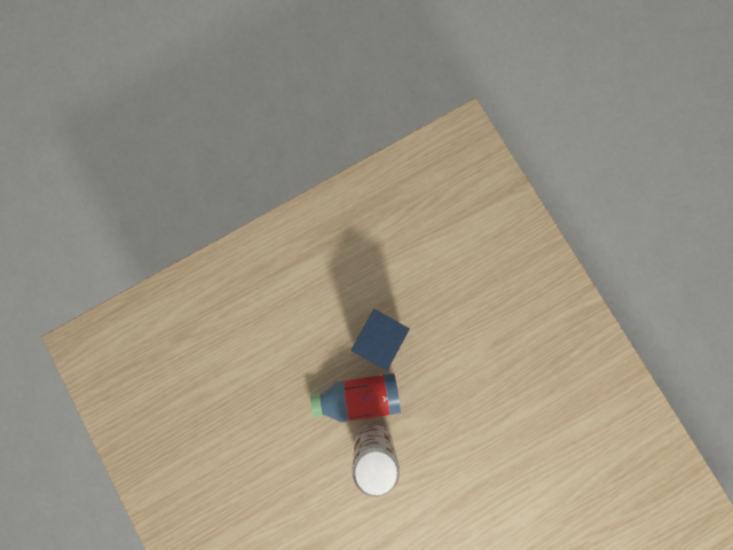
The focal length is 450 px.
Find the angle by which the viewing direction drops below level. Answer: around 83 degrees
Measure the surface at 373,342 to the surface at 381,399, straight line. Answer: around 106 millimeters
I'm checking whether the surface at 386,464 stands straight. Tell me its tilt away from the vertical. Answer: around 89 degrees
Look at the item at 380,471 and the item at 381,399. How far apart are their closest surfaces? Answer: around 12 millimeters
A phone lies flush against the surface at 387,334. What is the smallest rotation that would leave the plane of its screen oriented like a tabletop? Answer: around 0 degrees
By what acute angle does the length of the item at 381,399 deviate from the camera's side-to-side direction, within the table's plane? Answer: around 9 degrees
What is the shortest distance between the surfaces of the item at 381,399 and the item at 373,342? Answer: around 13 millimeters
